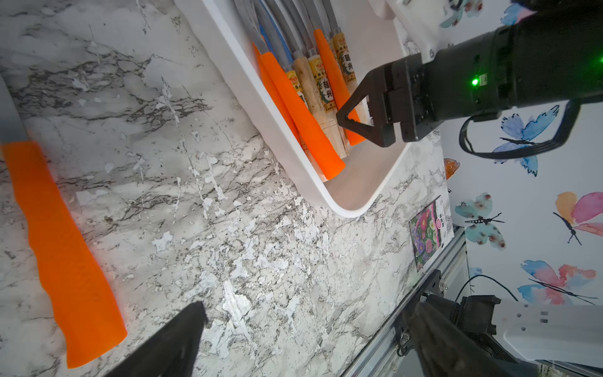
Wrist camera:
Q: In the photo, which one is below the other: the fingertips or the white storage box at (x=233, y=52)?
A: The fingertips
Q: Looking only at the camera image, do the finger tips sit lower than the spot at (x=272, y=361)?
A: Nope
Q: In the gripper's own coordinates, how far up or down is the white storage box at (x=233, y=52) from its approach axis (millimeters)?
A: up by 104
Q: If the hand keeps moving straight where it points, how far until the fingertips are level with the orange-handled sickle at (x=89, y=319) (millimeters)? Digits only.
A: 32
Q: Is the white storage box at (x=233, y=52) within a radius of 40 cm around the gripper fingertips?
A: Yep
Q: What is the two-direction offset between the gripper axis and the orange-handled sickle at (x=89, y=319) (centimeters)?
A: left by 15.1, down by 5.3
